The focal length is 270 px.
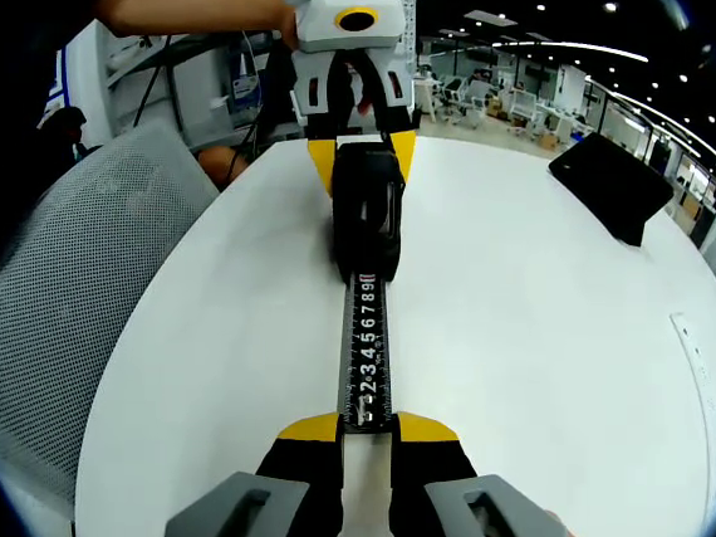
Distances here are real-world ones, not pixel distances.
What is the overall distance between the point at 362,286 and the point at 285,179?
233mm

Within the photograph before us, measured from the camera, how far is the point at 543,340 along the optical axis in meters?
0.151

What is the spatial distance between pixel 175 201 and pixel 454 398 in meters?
0.364

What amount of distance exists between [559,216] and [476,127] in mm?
3658

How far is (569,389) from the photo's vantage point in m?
0.121

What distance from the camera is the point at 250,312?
0.582 feet

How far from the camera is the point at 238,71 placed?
191.4 centimetres

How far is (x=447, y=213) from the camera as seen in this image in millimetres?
264

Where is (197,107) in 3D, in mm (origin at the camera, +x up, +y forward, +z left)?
(1438, 1721, 1427)

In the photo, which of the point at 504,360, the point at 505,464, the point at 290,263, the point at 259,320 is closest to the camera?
the point at 505,464

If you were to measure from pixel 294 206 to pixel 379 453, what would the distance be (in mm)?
247

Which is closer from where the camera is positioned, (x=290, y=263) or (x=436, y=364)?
(x=436, y=364)

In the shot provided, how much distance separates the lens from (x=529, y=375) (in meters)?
0.134

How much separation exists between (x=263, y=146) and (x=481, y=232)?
917 mm

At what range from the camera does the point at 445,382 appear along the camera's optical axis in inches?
5.38

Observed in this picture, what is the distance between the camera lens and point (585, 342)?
144mm

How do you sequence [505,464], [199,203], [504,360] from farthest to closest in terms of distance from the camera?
[199,203] → [504,360] → [505,464]

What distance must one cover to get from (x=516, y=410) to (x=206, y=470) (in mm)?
181

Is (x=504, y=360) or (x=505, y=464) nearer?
(x=505, y=464)

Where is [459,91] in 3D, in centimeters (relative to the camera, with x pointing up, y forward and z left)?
(250.7, 292.4, -137.1)

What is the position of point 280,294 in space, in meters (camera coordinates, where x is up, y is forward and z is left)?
(-0.019, 0.189, 0.057)

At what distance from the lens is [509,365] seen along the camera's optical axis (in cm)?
14.1

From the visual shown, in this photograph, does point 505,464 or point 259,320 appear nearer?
point 505,464
